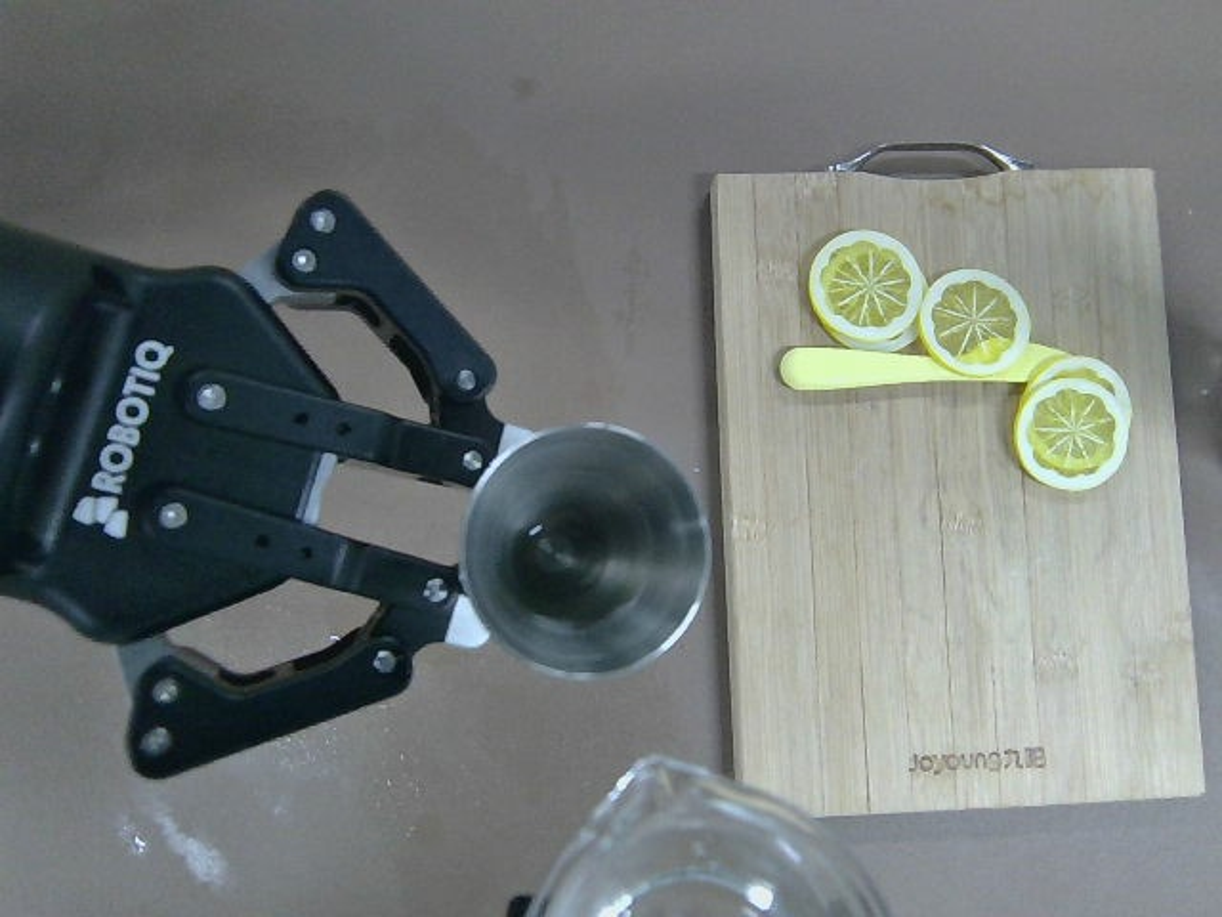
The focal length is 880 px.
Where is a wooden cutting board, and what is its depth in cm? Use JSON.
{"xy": [961, 635], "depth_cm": 44.7}
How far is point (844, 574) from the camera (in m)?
0.447
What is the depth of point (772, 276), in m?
0.458
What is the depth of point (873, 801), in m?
0.437
